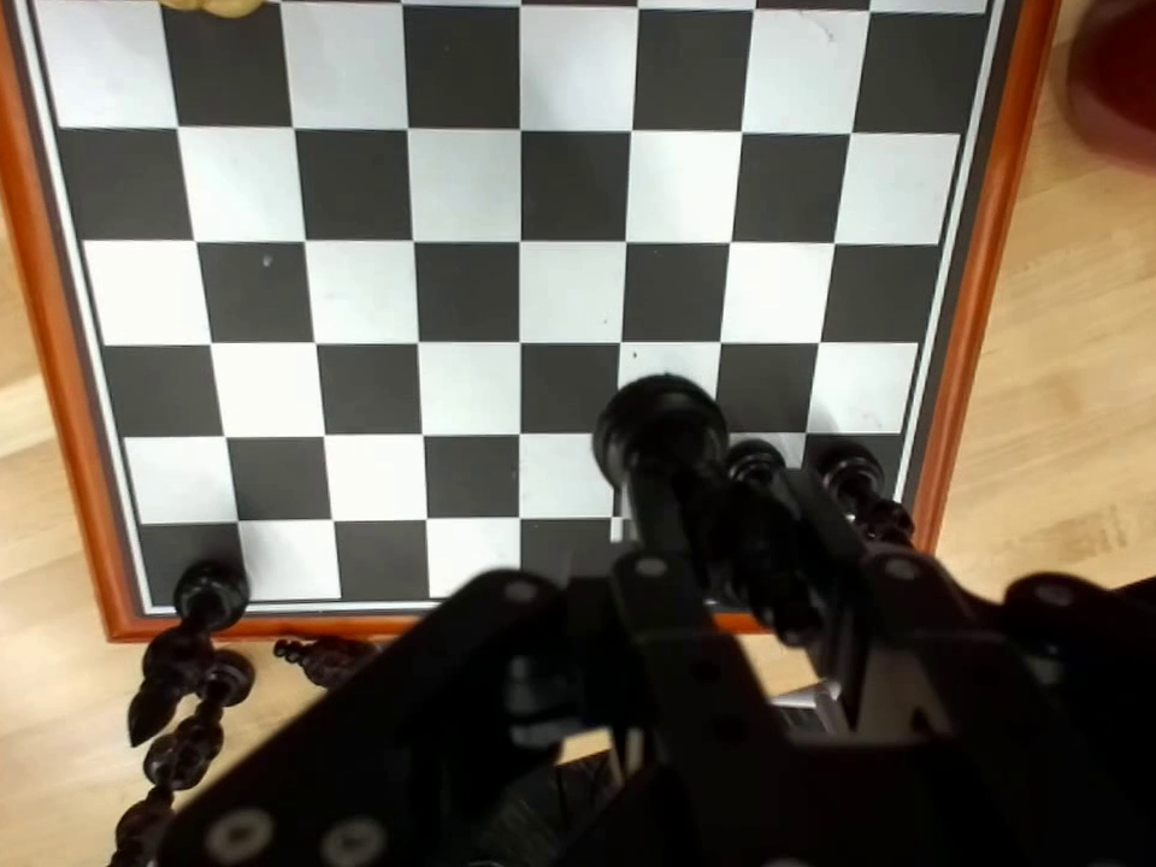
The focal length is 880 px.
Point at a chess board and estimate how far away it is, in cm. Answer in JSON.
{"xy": [471, 293], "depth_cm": 33.5}
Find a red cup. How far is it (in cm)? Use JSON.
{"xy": [1139, 90], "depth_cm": 29.1}
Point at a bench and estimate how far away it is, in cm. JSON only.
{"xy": [1097, 434], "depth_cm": 39.3}
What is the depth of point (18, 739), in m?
0.444
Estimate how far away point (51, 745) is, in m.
0.447
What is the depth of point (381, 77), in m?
0.303
